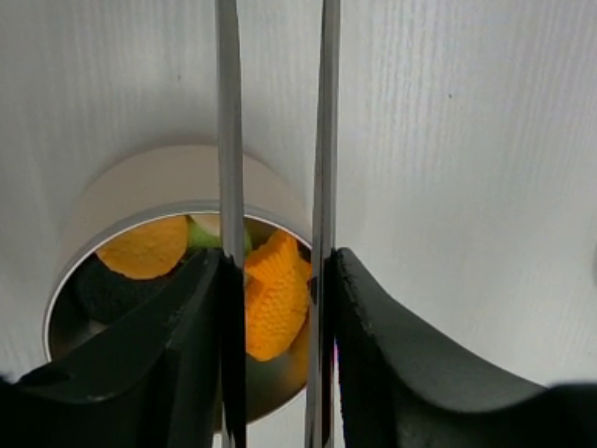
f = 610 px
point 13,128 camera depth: 24.1cm
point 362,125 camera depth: 27.6cm
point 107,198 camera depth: 23.6cm
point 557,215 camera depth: 33.0cm
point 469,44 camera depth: 26.6cm
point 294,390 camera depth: 26.8cm
